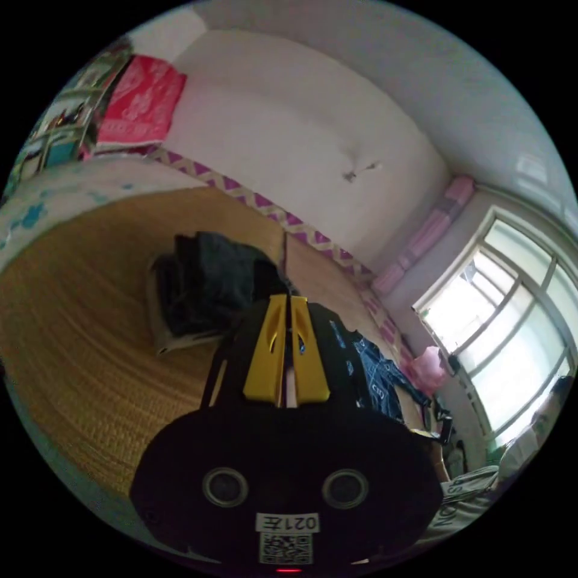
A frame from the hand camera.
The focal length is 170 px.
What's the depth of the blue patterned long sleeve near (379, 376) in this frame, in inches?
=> About 34.3 in from the camera.
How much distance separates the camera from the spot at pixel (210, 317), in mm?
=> Roughly 481 mm from the viewpoint.
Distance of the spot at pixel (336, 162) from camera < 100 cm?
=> no
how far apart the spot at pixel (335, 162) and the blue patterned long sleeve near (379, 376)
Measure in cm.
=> My estimate is 207.3 cm.
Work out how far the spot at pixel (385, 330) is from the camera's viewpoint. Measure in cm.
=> Close to 155.9 cm.
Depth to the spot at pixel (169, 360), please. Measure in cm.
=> The spot at pixel (169, 360) sits about 38.5 cm away.
